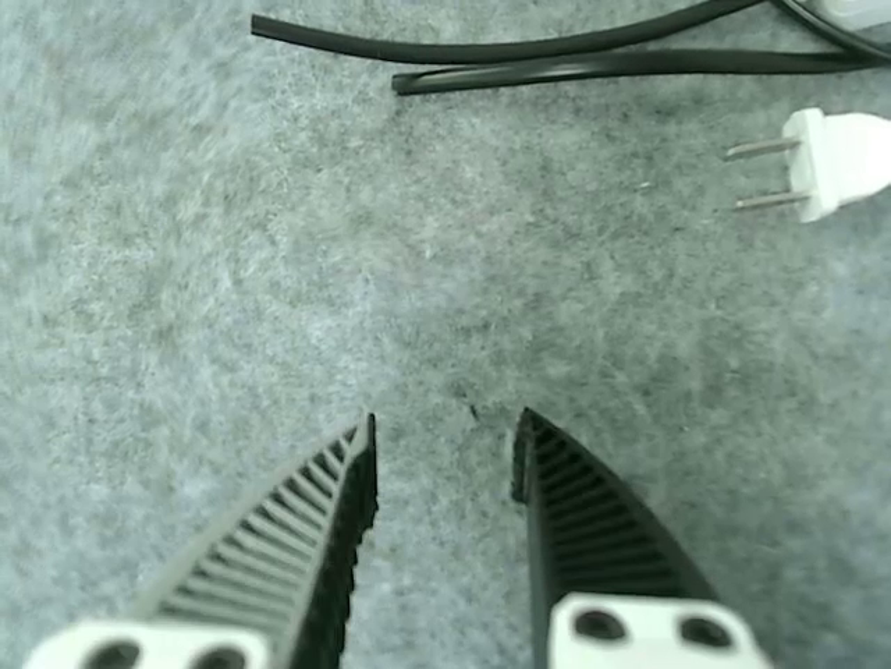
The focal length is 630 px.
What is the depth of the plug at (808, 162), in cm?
13.9
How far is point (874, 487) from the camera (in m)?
0.140
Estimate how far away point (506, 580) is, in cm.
14.7
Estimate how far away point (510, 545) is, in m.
0.148
